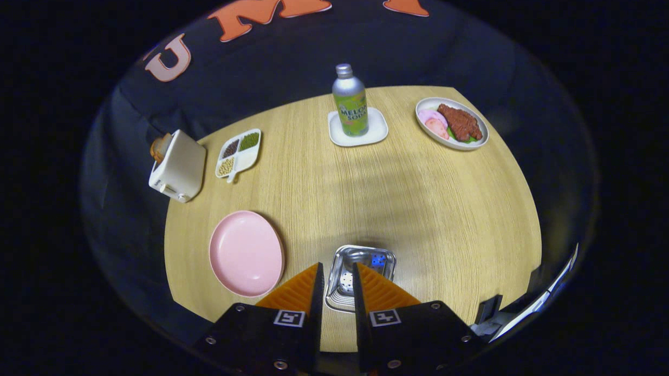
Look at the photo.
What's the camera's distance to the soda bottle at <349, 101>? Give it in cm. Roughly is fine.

29 cm

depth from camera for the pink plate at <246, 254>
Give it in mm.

313 mm

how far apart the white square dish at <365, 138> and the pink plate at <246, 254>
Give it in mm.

394 mm

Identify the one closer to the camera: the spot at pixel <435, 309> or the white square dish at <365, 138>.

the spot at pixel <435, 309>

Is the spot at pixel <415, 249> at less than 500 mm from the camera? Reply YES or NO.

YES

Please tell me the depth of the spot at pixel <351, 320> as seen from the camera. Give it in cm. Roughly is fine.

22 cm

